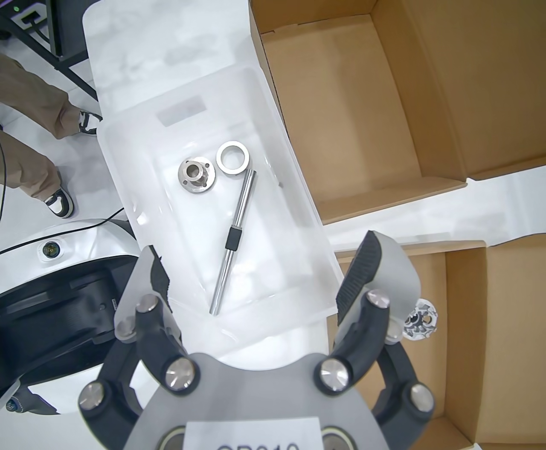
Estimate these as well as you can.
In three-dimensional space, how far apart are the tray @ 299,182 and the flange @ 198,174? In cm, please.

15.9 cm

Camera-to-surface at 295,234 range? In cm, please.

31.6 cm

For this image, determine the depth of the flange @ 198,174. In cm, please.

30.4 cm

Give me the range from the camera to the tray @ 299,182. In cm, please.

23.4 cm

